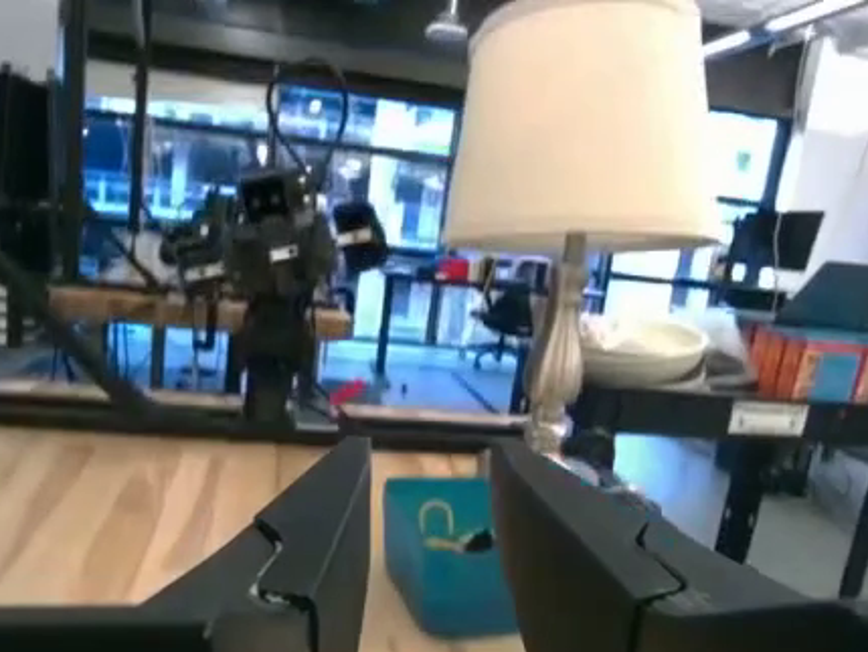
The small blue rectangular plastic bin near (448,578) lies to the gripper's right.
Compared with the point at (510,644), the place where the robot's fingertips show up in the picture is higher.
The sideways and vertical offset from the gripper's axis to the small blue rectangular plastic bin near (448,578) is 31 millimetres right and 221 millimetres down.
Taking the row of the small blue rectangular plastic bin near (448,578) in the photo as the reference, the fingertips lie above it.
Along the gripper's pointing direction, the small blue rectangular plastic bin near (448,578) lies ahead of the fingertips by 249 millimetres.
